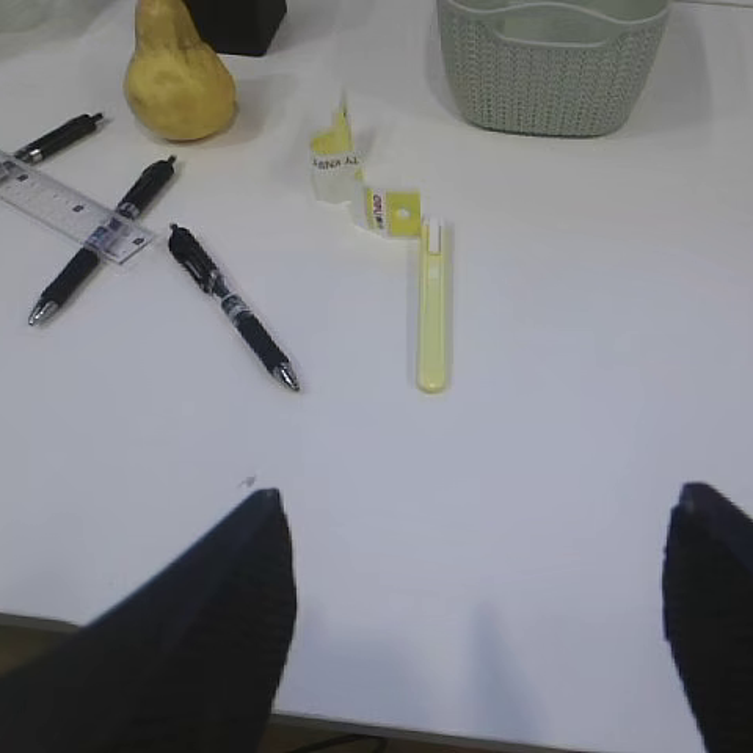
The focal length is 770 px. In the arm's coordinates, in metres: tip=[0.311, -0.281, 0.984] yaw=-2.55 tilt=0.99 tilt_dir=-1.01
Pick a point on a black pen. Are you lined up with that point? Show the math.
Black pen: at (185, 250)
Spot straight below the gripper: (448, 709)
Offset right in the image ≈ -0.151 m
Offset up in the image ≈ 0.246 m
Image right, in the arm's axes = (cos(yaw), sin(yaw)) = (cos(-2.55), sin(-2.55)) = (-0.830, -0.558)
Image up, in the arm's axes = (-sin(yaw), cos(yaw)) = (0.558, -0.830)
Move = offset right × image right + offset up × image up = -0.151 × (-0.830, -0.558) + 0.246 × (0.558, -0.830) = (0.263, -0.120) m
Goal = tip + move = (0.311, -0.281) + (0.263, -0.120) = (0.574, -0.401) m
Length of the move = √(0.263² + (-0.120)²) = 0.289 m
Lined up (within 0.02 m)? 0.289 ≥ 0.02, so no
